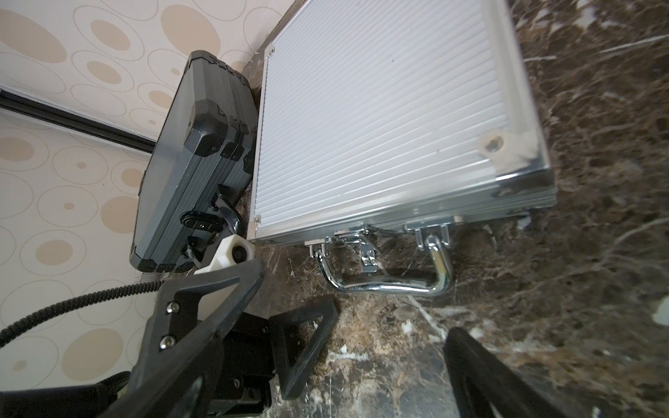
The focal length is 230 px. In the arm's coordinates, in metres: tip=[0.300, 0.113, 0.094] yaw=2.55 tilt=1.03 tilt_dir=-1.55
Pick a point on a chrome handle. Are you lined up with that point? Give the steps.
Chrome handle: pixel (395, 285)
Spot straight below the gripper: (424, 321)
Gap right in the picture: about -0.013 m
Gap up in the picture: about 0.021 m
Picture right, in the arm's axes = (cos(yaw), sin(yaw)) = (cos(2.55), sin(2.55)) = (-0.830, 0.558)
Picture up, in the arm's axes = (-sin(yaw), cos(yaw)) = (-0.558, -0.830)
Move = gap right * picture right + gap up * picture up = -0.013 * (-0.830, 0.558) + 0.021 * (-0.558, -0.830) = (-0.001, -0.025) m
Target = tip + move = (0.300, 0.113) + (-0.001, -0.025) = (0.299, 0.088) m
Distance to move = sqrt((-0.001)^2 + (-0.025)^2) = 0.025 m
Lined up (within 0.02 m)? 0.025 >= 0.02, so no
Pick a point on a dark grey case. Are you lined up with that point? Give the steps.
Dark grey case: pixel (203, 157)
Spot straight below the gripper: (424, 321)
Gap right in the picture: about -0.234 m
Gap up in the picture: about 0.167 m
Picture right, in the arm's axes = (cos(yaw), sin(yaw)) = (cos(2.55), sin(2.55)) = (-0.830, 0.558)
Picture up, in the arm's axes = (-sin(yaw), cos(yaw)) = (-0.558, -0.830)
Move = gap right * picture right + gap up * picture up = -0.234 * (-0.830, 0.558) + 0.167 * (-0.558, -0.830) = (0.101, -0.269) m
Target = tip + move = (0.300, 0.113) + (0.101, -0.269) = (0.401, -0.156) m
Distance to move = sqrt(0.101^2 + (-0.269)^2) = 0.287 m
Lined up (within 0.02 m)? 0.287 >= 0.02, so no
